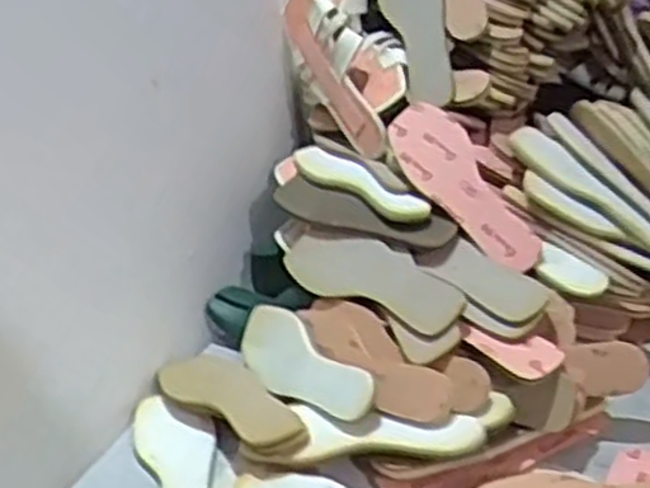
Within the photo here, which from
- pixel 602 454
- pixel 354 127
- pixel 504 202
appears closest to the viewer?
pixel 602 454

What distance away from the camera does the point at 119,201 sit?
1.035 m

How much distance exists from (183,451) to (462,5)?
0.573m

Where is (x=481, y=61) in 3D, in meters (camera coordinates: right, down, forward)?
(0.180, -0.210, 1.028)

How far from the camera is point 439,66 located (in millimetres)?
1035

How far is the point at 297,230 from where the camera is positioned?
105.7 cm

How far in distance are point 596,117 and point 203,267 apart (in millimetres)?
504

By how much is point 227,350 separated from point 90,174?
0.851 ft

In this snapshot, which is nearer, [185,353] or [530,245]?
[530,245]

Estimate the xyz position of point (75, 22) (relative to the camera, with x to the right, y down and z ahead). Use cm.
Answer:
(-25.2, -22.4, 91.1)

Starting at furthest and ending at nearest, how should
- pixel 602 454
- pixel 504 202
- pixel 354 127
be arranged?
pixel 354 127, pixel 504 202, pixel 602 454

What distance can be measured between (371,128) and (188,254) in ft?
0.890

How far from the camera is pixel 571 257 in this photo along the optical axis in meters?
0.932

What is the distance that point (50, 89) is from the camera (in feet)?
3.146

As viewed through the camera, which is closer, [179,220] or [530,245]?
[530,245]

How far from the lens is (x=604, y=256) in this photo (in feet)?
3.113

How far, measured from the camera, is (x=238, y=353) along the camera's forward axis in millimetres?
1063

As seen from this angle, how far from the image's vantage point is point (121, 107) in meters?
0.997

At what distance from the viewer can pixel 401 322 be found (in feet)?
2.973

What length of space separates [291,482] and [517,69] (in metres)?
0.534

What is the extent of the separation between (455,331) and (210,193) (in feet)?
1.306

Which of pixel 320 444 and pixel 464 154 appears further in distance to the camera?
pixel 464 154

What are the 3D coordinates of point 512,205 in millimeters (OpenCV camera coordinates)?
(203, -42, 967)
